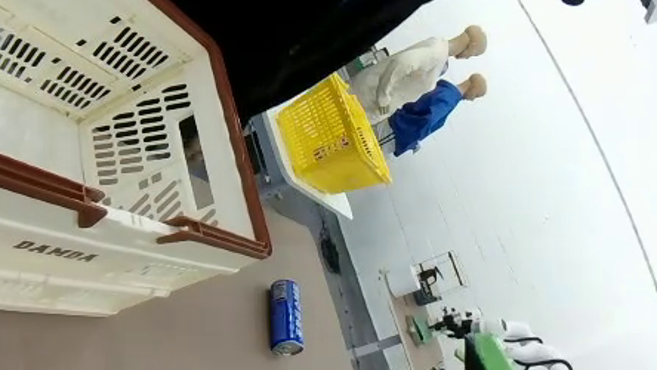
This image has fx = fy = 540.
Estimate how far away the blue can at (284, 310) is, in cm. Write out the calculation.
Real span: about 13.3 cm
Edge pixels: (283, 280), (287, 354)
Apparent span = sqrt((287 - 283)^2 + (354 - 280)^2) = 74 px
Depth = focal length * real span / apparent span = 540 * 13.3 / 74 = 97.1 cm
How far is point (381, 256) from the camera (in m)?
4.710
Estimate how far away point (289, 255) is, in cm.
113.0
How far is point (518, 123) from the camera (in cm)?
430.2
